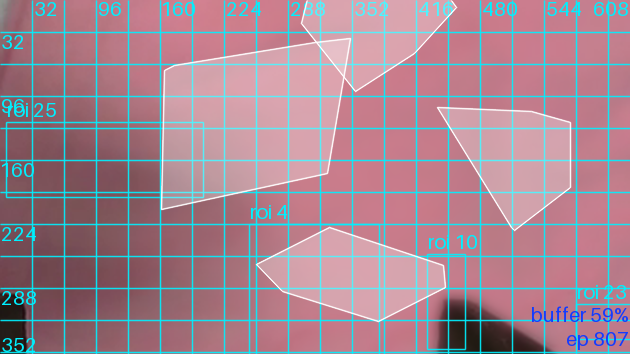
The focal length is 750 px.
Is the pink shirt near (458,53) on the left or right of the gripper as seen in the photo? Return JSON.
{"estimate": "right"}
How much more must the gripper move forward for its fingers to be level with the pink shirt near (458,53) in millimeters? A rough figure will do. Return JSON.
{"estimate_mm": 123}
